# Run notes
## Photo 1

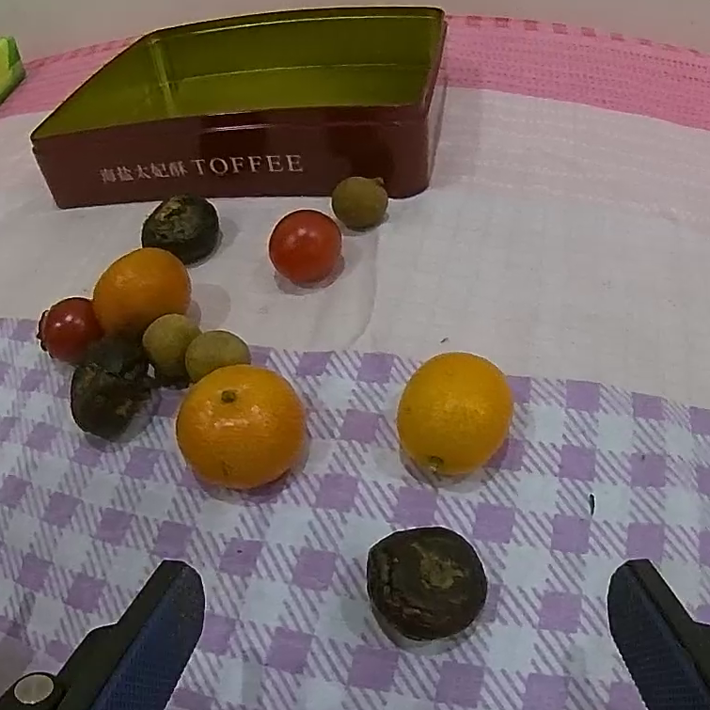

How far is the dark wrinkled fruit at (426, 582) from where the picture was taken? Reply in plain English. The camera is 0.15 m from the dark wrinkled fruit at (426, 582).
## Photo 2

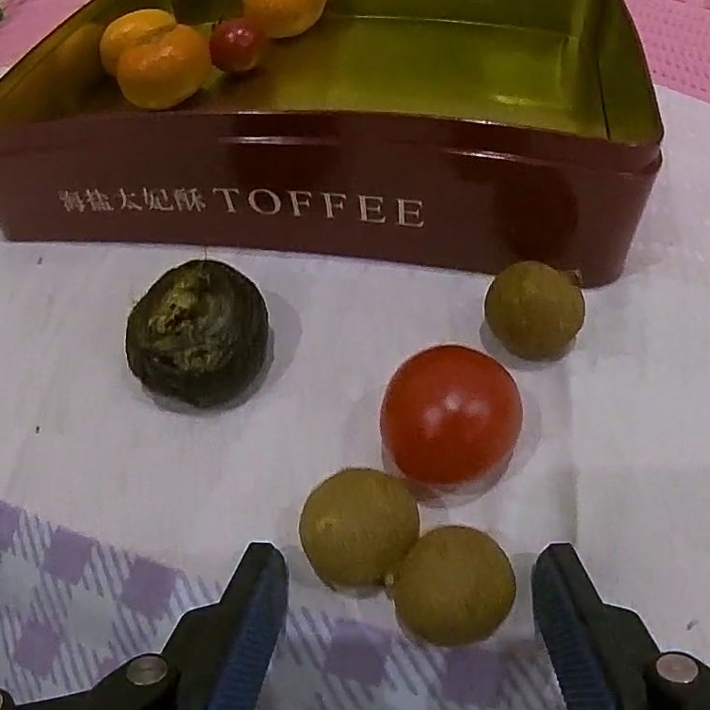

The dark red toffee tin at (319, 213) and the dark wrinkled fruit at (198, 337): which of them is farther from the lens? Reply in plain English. Farther: the dark red toffee tin
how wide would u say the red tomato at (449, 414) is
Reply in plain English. Around 0.03 m, I'd say.
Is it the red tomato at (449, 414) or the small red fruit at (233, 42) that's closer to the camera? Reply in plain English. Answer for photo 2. It looks like the red tomato is nearer.
